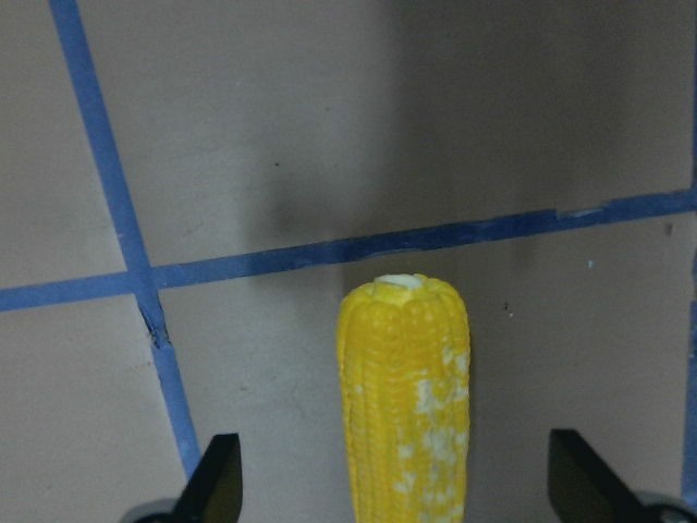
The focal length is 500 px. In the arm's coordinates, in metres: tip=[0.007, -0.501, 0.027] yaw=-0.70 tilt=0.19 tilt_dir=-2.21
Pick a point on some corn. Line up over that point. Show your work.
Corn: at (403, 331)
Going straight down, the gripper lands at: (389, 437)
Gap right in the picture ≈ 0.004 m
Gap up in the picture ≈ 0.036 m
Picture right, in the arm's axes = (cos(yaw), sin(yaw)) = (cos(-0.70), sin(-0.70)) = (0.765, -0.644)
Picture up, in the arm's axes = (-sin(yaw), cos(yaw)) = (0.644, 0.765)
Move = gap right × picture right + gap up × picture up = 0.004 × (0.765, -0.644) + 0.036 × (0.644, 0.765) = (0.026, 0.025) m
Target = tip + move = (0.007, -0.501) + (0.026, 0.025) = (0.033, -0.476) m
Distance to move = √(0.026² + 0.025²) = 0.036 m
Lined up before the move (within 0.02 m)? 0.036 ≥ 0.02, so no
